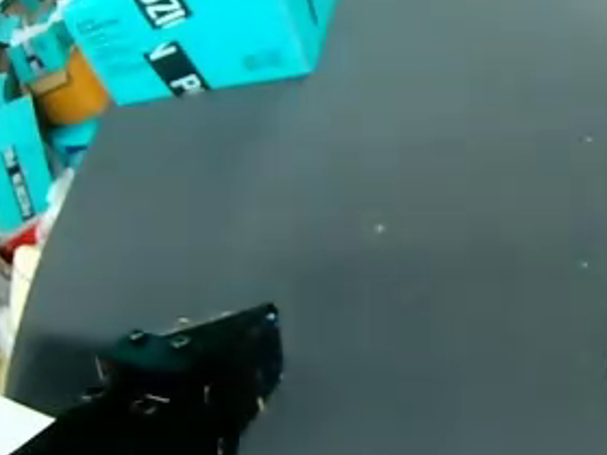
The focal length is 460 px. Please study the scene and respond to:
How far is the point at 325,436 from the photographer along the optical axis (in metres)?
0.288

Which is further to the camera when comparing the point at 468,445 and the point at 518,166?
the point at 518,166

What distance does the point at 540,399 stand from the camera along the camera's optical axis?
248 mm

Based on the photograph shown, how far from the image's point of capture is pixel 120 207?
0.469 meters

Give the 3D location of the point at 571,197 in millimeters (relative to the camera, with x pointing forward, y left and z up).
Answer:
(306, -201, 19)

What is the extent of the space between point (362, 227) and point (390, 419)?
0.149 m

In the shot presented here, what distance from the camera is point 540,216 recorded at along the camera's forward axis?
308 millimetres

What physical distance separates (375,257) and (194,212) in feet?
0.596

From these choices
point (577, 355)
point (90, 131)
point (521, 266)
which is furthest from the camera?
point (90, 131)

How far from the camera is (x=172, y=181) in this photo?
46.0cm

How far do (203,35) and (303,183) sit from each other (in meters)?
0.198

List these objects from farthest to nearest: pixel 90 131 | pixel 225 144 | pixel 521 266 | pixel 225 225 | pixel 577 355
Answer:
pixel 90 131
pixel 225 144
pixel 225 225
pixel 521 266
pixel 577 355

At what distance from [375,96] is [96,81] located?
1408mm

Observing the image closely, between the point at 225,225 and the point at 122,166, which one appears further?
the point at 122,166

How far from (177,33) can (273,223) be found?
23.4 centimetres

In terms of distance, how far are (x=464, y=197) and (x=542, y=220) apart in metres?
0.064

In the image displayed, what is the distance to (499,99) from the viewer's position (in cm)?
37.6

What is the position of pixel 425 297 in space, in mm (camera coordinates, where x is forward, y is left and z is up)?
(312, -83, -50)

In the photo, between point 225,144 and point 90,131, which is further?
point 90,131

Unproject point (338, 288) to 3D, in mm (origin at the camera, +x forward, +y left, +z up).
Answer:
(339, -25, -45)

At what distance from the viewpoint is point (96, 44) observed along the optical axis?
1.588 ft

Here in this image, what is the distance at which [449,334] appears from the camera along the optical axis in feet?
0.960

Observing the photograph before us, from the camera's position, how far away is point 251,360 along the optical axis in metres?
0.098
